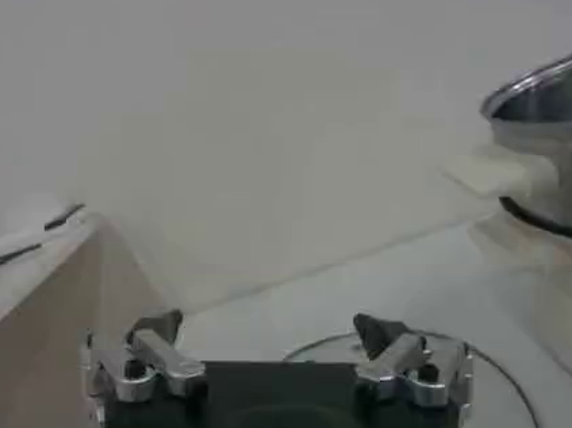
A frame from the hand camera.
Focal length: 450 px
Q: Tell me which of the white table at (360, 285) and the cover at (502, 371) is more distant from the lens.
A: the white table
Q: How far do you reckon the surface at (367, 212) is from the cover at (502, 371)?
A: 321 millimetres
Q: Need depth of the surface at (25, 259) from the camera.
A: 542 millimetres
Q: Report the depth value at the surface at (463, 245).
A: 626 millimetres
